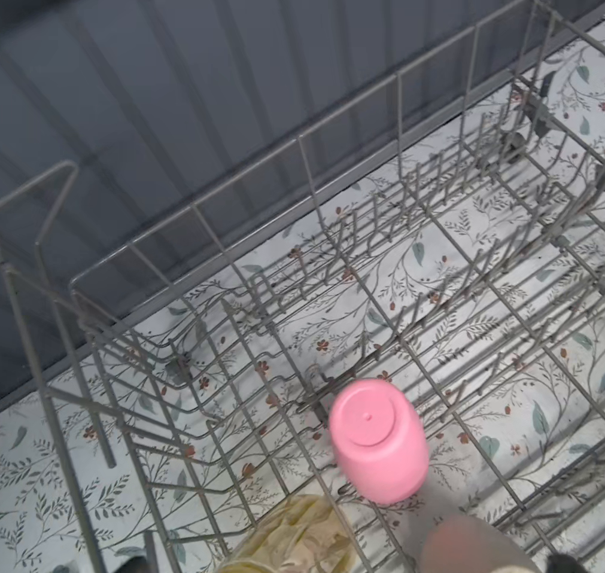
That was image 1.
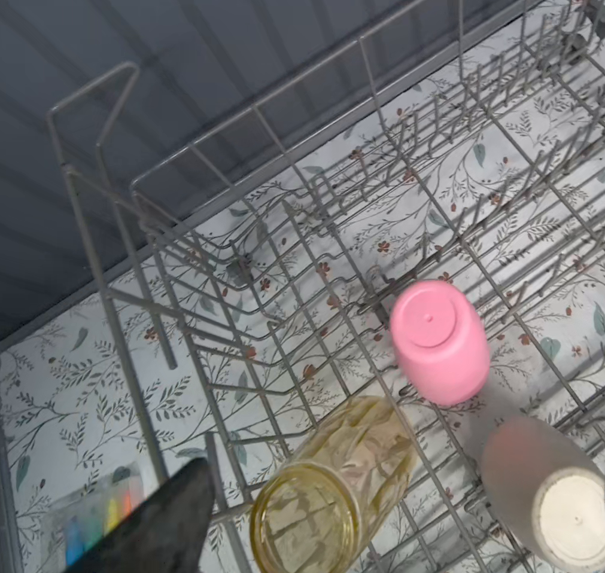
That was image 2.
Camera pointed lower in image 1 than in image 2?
no

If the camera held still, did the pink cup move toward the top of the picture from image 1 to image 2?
yes

